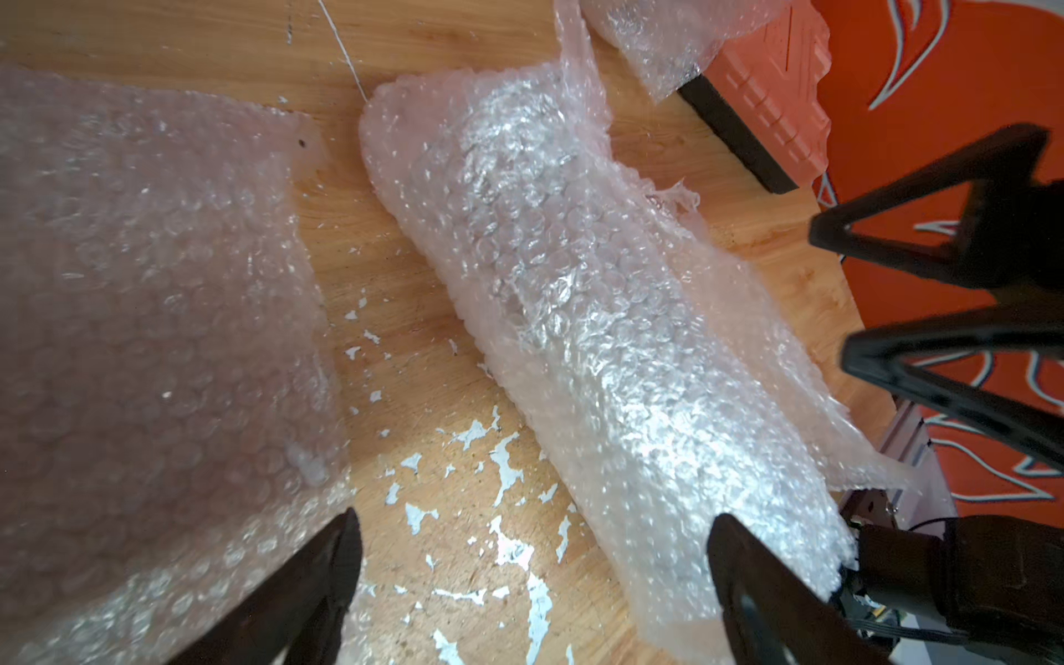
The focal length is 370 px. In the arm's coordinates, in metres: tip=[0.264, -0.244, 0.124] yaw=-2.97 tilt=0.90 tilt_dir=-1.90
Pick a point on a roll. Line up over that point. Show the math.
Roll: pixel (575, 287)
Spot straight below the gripper: (428, 489)
Offset right in the picture: about 0.027 m
Offset up in the picture: about 0.075 m
Picture right, in the arm's axes = (cos(yaw), sin(yaw)) = (cos(-2.97), sin(-2.97)) = (-0.985, -0.171)
Picture up, in the arm's axes = (-sin(yaw), cos(yaw)) = (0.171, -0.985)
Move = offset right * picture right + offset up * picture up = 0.027 * (-0.985, -0.171) + 0.075 * (0.171, -0.985) = (-0.014, -0.078) m
Goal = tip + move = (0.264, -0.244) + (-0.014, -0.078) = (0.250, -0.322) m
Length of the move = sqrt((-0.014)^2 + (-0.078)^2) = 0.079 m
Lined up already (within 0.02 m)? 0.079 >= 0.02, so no
